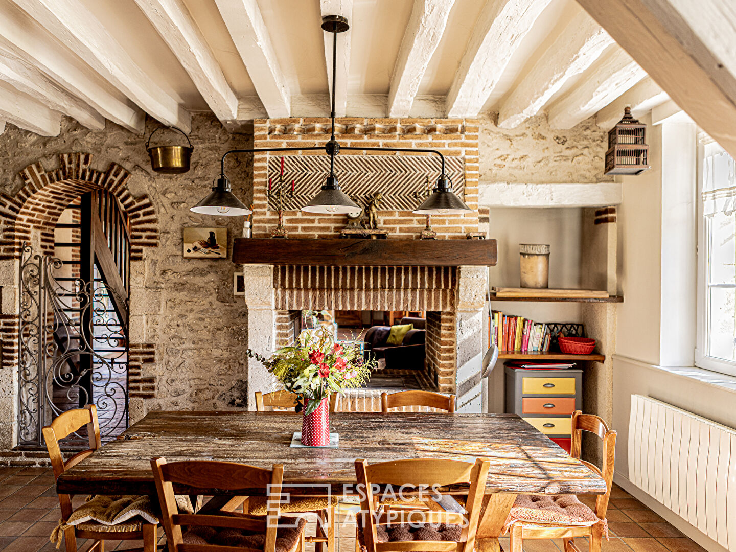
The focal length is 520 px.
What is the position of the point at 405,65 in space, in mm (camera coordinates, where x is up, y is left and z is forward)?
(1175, -207, 2896)

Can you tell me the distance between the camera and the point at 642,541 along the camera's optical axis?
3.11m

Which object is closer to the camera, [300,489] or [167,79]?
[300,489]

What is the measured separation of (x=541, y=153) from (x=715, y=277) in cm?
157

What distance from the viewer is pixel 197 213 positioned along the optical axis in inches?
169

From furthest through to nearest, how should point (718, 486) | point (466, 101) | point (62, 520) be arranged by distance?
point (466, 101), point (718, 486), point (62, 520)

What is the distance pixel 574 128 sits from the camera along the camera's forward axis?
4.20 meters

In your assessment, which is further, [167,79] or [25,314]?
[25,314]

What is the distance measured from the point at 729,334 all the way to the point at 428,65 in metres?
2.48

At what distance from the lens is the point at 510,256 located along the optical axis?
4.56 meters

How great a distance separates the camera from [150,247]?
4312mm

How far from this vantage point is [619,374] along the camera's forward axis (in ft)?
13.2

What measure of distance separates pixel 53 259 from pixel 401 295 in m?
2.98

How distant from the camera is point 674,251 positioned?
3496 millimetres

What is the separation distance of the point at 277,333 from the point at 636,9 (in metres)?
3.59

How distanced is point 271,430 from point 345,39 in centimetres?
205

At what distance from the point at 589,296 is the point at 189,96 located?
339cm

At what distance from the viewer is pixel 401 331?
672 centimetres

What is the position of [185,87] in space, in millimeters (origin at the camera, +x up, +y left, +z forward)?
(1345, 1301, 3711)

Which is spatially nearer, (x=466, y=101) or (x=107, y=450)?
(x=107, y=450)

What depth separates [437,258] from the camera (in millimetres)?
3631

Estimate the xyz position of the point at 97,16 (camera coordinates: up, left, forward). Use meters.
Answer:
(1.32, 1.37, 2.64)

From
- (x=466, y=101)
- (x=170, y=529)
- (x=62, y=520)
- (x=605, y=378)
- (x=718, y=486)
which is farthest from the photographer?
(x=605, y=378)
